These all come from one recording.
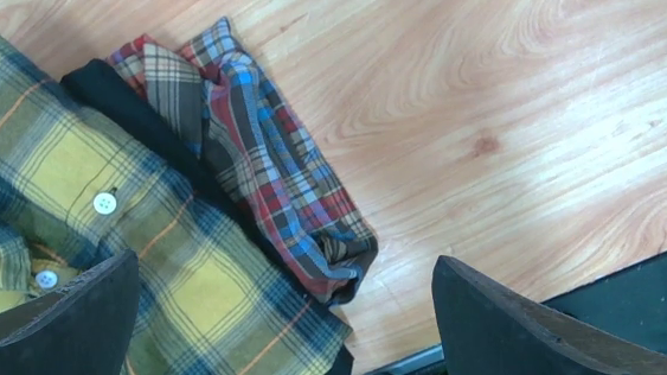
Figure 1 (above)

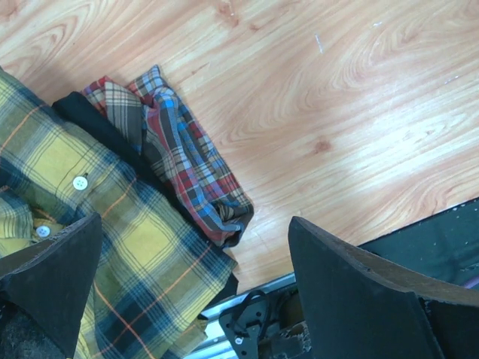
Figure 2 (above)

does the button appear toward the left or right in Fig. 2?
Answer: Left.
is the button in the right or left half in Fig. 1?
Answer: Left.
